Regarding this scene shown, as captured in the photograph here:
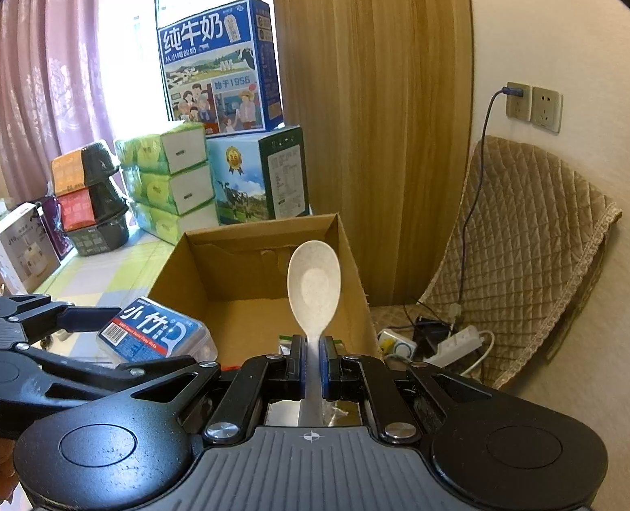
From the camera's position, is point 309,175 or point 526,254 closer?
point 526,254

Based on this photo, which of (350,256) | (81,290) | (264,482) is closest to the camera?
(264,482)

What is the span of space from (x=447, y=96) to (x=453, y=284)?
51.4cm

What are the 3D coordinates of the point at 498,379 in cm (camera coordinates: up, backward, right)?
(-27.1, -54.8, 41.2)

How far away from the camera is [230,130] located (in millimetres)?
559

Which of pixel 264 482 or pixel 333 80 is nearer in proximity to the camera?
pixel 264 482

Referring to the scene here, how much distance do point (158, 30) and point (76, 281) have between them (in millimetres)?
582

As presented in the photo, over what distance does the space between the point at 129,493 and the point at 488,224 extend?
750 millimetres

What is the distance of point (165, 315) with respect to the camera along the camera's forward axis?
18.8 cm

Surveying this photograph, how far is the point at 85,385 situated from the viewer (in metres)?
0.09

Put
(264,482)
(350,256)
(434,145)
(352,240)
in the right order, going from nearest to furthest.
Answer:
(264,482)
(350,256)
(434,145)
(352,240)

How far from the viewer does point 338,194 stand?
30.40 inches

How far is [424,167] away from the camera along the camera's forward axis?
76.5 cm

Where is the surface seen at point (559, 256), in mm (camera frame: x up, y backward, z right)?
(5, -412, 437)

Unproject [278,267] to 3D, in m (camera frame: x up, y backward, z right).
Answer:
(-0.017, -0.426, -0.051)

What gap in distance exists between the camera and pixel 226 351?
37.5cm

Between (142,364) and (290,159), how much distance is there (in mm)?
512

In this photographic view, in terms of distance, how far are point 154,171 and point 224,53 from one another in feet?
0.87

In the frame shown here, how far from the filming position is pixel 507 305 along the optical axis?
1.839 feet

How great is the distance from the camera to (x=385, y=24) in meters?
0.54

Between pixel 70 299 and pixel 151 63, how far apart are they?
4.770 ft

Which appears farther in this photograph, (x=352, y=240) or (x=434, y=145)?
(x=352, y=240)

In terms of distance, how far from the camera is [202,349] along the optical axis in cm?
17.6
